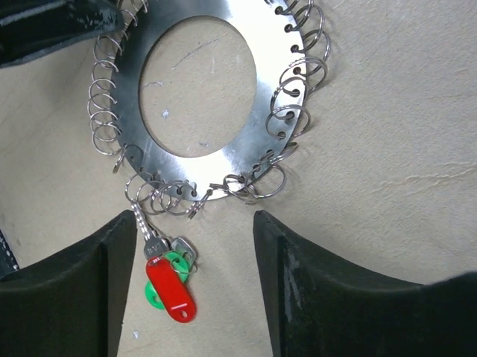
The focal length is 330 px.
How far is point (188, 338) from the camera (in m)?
0.217
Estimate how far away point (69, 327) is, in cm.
6.9
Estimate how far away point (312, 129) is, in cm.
16.7
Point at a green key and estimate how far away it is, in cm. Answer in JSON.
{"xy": [173, 256], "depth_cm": 21.1}
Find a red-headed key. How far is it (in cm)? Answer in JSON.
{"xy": [175, 297], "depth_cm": 21.3}
